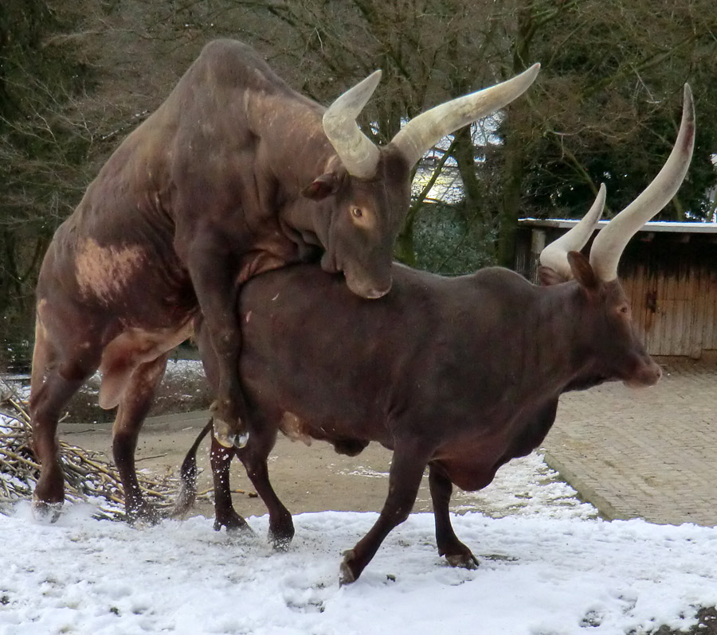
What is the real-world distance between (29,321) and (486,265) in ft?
29.1

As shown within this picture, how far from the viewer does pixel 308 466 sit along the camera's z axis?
25031mm

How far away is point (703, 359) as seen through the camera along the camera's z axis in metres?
36.0

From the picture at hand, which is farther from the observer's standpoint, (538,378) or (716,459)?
(716,459)

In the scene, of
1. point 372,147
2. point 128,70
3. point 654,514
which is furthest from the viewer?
point 128,70

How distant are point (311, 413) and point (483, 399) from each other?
960mm

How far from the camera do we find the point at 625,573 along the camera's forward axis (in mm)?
10062

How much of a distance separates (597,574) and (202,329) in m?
2.36

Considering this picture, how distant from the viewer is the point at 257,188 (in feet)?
31.3

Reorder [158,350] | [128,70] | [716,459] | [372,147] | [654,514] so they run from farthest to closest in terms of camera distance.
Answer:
[128,70], [716,459], [654,514], [158,350], [372,147]

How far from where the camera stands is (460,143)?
35344 mm

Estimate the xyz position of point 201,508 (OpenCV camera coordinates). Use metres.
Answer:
(-1.65, 2.00, 21.45)

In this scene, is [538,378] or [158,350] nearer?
[538,378]

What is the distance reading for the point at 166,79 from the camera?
29891mm

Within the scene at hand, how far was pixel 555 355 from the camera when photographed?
364 inches

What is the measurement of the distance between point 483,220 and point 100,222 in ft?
89.8

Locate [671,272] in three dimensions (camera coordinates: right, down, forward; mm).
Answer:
(5367, -773, 35187)

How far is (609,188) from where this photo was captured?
1545 inches

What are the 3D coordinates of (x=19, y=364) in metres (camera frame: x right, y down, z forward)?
(-6.15, 0.86, 37.22)

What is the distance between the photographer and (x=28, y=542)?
1077cm

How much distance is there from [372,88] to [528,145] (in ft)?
83.9

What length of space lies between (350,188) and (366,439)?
1.46 m

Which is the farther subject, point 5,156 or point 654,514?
point 5,156
